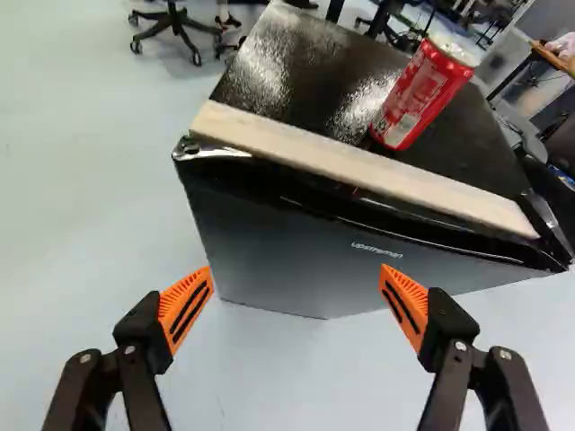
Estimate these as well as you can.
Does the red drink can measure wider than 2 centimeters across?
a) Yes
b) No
a
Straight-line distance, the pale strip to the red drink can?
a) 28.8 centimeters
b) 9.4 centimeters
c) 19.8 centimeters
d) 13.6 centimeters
b
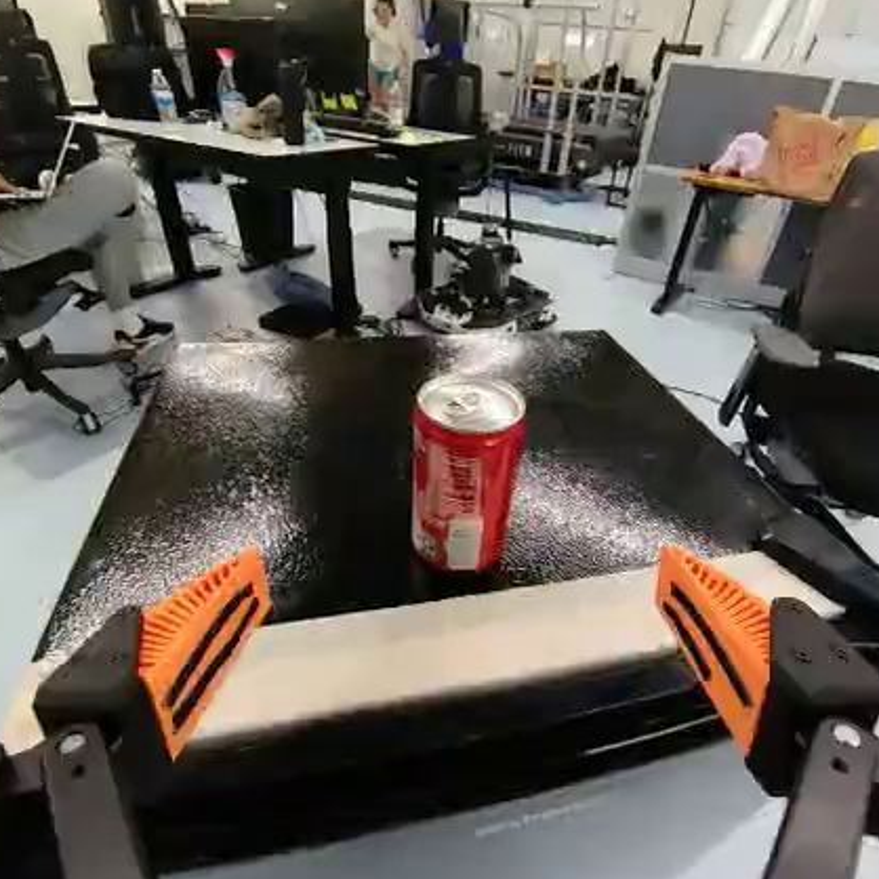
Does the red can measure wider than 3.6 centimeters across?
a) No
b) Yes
b
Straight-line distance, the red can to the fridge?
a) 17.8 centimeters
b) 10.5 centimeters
a
